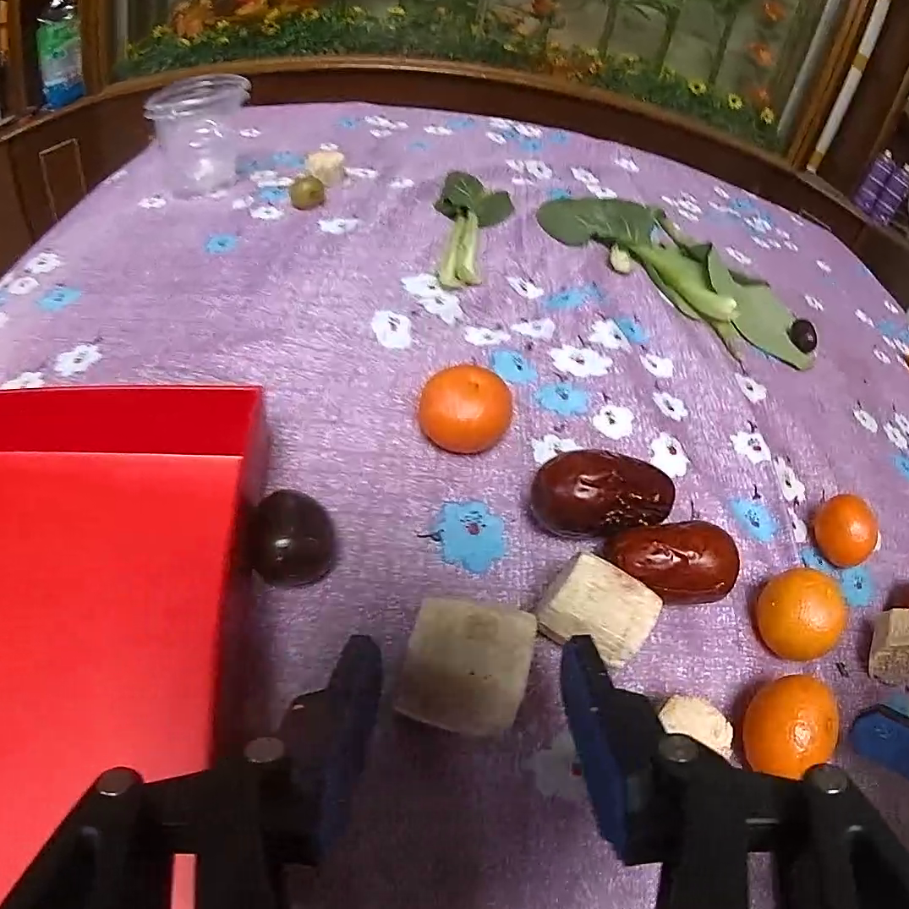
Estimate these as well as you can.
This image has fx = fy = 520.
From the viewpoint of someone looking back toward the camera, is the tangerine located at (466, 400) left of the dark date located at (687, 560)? no
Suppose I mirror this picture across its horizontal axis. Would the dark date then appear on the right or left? right
